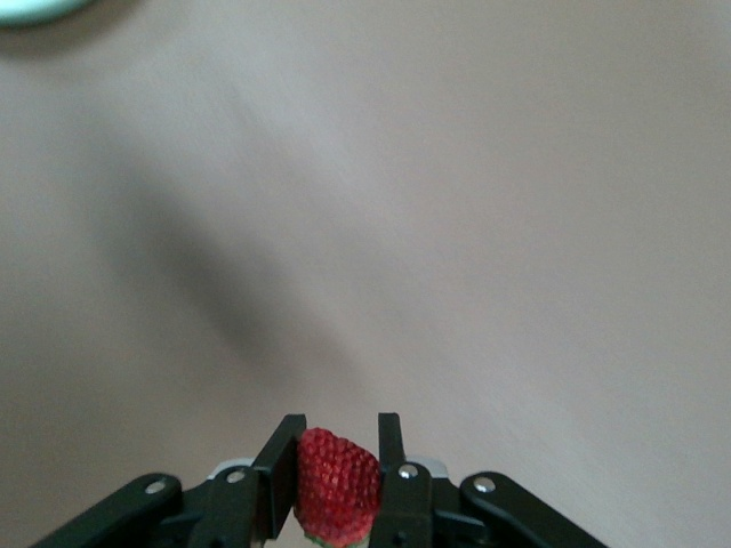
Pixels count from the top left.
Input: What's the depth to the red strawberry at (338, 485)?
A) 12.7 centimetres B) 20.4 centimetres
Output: A) 12.7 centimetres
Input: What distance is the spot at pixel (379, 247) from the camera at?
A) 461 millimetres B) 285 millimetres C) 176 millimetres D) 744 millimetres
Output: B) 285 millimetres
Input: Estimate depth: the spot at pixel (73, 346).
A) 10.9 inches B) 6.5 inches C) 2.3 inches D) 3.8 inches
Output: A) 10.9 inches
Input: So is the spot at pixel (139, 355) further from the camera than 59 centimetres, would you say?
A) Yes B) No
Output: B) No
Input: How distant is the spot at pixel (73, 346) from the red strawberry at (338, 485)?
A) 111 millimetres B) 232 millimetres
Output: B) 232 millimetres
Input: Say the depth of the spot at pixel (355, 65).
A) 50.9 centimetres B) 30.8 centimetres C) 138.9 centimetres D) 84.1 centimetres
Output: B) 30.8 centimetres
